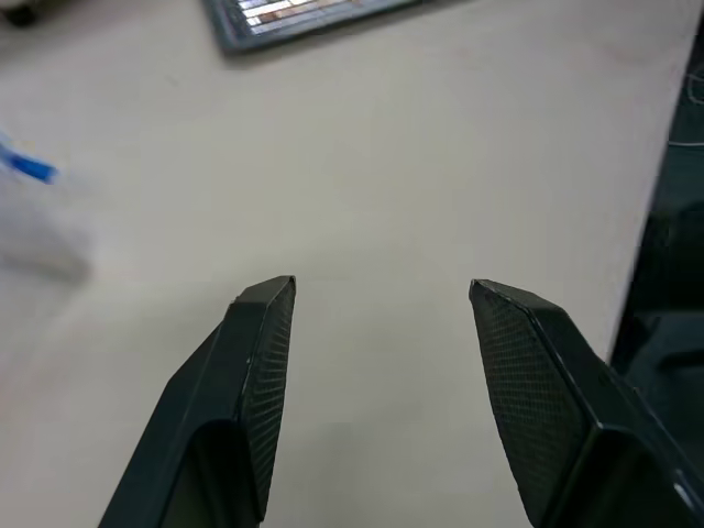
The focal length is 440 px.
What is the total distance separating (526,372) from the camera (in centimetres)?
7.2

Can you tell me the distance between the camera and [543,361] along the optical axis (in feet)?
0.218

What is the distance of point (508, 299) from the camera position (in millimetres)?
81

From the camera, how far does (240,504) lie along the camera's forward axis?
0.215ft

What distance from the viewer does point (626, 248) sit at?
0.618 ft

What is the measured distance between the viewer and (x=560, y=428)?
0.203 feet

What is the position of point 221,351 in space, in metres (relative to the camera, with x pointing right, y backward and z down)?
(-0.019, -0.067, 0.013)

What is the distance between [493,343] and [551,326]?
2.0 centimetres

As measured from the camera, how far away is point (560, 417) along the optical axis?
62 mm

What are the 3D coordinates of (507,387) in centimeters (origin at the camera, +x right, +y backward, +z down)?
(3.0, -8.0, 2.2)

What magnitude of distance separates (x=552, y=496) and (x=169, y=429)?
0.056 meters

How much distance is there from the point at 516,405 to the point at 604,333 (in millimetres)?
109

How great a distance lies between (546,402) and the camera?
2.58 inches

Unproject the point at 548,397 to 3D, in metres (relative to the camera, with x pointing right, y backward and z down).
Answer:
(0.031, -0.065, 0.020)

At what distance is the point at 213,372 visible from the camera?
0.064m

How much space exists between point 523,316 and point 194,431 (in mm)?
55
